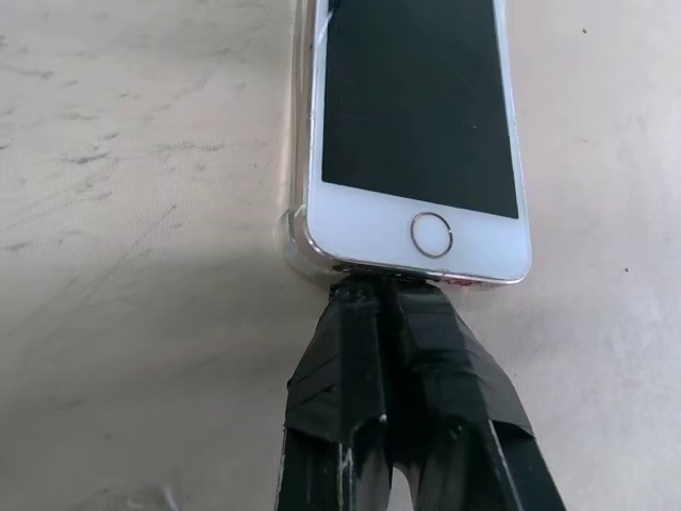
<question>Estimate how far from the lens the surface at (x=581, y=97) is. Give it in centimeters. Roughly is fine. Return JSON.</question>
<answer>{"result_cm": 13}</answer>
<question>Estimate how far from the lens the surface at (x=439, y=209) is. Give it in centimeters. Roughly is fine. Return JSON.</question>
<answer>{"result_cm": 9}</answer>
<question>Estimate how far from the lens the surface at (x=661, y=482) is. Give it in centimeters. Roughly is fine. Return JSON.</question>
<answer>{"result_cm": 11}</answer>
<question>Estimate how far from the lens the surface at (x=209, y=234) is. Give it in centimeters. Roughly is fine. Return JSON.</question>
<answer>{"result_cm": 9}</answer>
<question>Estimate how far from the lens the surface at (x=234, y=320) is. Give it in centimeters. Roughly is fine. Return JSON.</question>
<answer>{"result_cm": 8}</answer>
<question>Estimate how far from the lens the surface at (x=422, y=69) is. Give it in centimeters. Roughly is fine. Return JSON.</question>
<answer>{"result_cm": 10}</answer>
